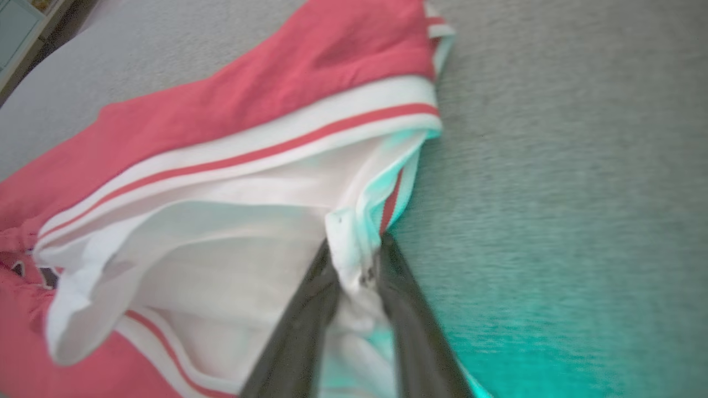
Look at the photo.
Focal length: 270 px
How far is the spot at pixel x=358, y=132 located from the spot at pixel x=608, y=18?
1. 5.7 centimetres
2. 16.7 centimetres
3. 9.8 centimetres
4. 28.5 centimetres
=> 3. 9.8 centimetres
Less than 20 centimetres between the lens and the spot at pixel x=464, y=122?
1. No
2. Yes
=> 2. Yes
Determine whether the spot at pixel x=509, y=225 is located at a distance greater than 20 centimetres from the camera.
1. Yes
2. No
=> 2. No
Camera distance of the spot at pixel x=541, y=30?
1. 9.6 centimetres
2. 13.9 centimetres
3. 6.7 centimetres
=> 1. 9.6 centimetres
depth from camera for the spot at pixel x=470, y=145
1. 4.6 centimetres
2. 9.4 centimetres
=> 2. 9.4 centimetres
